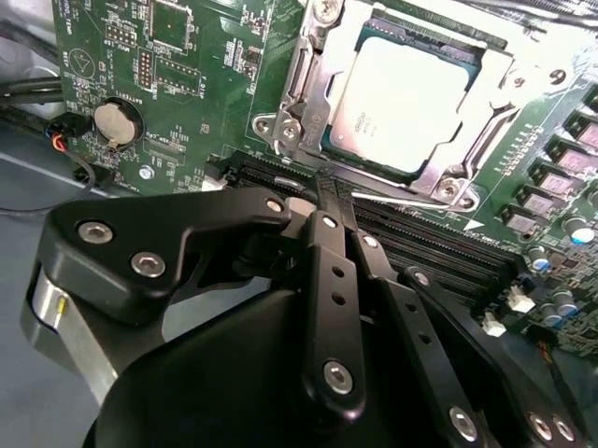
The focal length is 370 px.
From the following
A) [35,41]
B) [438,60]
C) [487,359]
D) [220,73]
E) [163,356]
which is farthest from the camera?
[35,41]

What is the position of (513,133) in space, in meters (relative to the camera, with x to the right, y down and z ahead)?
(0.082, -0.034, 0.139)

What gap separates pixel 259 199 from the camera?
0.370ft

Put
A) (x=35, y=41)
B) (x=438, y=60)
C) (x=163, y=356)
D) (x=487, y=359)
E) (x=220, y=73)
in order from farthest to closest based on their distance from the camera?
(x=35, y=41) > (x=220, y=73) > (x=438, y=60) > (x=487, y=359) > (x=163, y=356)

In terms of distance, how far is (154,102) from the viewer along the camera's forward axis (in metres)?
0.165

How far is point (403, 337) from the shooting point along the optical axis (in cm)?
8.1

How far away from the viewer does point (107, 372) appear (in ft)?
0.204

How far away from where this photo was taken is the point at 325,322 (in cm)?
7.3

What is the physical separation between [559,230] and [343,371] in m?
0.142

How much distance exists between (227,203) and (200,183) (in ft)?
0.295

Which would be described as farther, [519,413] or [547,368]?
[547,368]

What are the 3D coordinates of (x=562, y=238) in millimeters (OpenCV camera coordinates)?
(115, 7, 160)

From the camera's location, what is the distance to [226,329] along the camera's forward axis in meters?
0.070

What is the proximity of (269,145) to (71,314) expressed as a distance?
0.113 metres

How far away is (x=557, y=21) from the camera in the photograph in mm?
116

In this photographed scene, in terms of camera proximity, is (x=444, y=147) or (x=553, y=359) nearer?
(x=444, y=147)

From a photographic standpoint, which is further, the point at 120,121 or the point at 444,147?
the point at 120,121

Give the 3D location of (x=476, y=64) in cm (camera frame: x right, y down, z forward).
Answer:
(6.0, -5.3, 12.3)

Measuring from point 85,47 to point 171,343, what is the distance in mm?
150

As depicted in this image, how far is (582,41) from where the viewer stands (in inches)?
4.62

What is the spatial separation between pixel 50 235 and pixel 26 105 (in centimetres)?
18.0

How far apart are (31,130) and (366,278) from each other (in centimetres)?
21.0

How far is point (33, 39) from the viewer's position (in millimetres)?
176
